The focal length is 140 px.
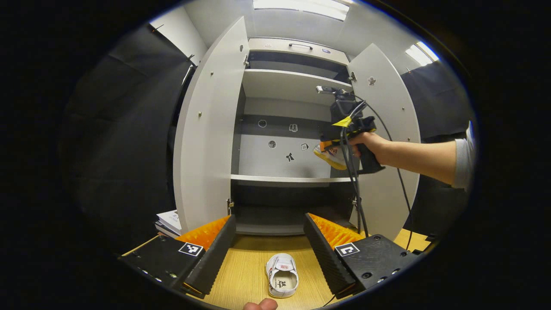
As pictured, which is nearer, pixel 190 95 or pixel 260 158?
pixel 190 95

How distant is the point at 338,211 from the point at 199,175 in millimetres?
571

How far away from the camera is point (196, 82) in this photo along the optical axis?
15.5 centimetres

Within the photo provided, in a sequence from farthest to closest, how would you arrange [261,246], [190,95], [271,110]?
[271,110]
[261,246]
[190,95]

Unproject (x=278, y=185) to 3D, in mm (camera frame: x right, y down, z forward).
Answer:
(27, 152, 637)

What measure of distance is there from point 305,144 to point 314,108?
0.23 meters

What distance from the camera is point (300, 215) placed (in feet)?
1.69

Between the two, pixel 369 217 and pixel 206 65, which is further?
pixel 369 217

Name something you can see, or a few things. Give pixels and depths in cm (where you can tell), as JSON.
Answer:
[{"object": "small white shoe", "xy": [282, 275]}, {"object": "yellow sole", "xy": [335, 165]}, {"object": "cable", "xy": [354, 179]}, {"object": "white shoe cabinet", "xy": [284, 178], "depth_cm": 40.2}]

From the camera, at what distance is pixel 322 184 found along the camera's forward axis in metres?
0.65

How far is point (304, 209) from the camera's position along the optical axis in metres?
0.59

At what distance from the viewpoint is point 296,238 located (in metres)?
0.49

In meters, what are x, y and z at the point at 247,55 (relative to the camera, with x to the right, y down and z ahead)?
(-0.111, -0.507, 0.440)

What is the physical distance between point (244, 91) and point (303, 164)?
0.50 metres

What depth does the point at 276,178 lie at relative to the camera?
40.1cm

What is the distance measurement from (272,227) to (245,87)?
0.66 meters

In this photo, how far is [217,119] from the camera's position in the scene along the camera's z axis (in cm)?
28.0

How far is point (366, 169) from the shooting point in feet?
0.82
